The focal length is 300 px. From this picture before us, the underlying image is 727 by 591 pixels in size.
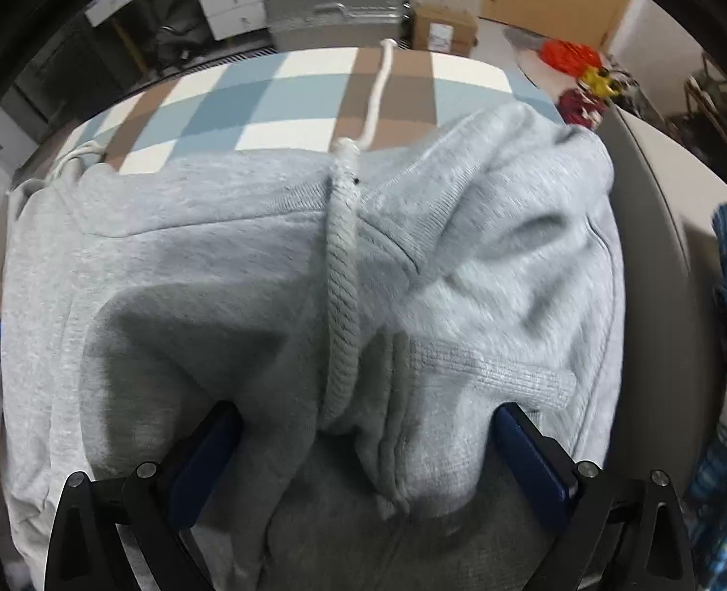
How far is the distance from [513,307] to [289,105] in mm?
193

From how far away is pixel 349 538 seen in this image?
81mm

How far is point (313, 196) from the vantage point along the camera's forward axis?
0.294ft

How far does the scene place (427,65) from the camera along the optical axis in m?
0.20

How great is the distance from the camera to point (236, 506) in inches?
3.22

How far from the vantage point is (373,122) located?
0.17 metres

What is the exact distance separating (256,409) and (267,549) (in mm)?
60

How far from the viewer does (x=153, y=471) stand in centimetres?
5.8

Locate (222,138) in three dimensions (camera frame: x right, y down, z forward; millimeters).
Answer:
(-97, -111, 172)

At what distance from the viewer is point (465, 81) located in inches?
7.35

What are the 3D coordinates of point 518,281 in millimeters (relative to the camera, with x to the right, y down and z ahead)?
(54, -5, 94)

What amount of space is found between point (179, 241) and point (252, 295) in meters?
0.04

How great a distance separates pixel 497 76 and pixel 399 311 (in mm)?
248

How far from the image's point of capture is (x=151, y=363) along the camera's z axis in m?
0.09

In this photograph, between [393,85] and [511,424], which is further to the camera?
[393,85]

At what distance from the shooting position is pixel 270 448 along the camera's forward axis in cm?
8.6

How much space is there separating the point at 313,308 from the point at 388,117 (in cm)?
14.9

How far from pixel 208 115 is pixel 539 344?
0.26 meters

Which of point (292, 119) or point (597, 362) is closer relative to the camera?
point (597, 362)

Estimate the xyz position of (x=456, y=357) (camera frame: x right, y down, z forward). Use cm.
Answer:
(2.6, 1.7, 8.1)

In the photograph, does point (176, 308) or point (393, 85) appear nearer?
point (176, 308)
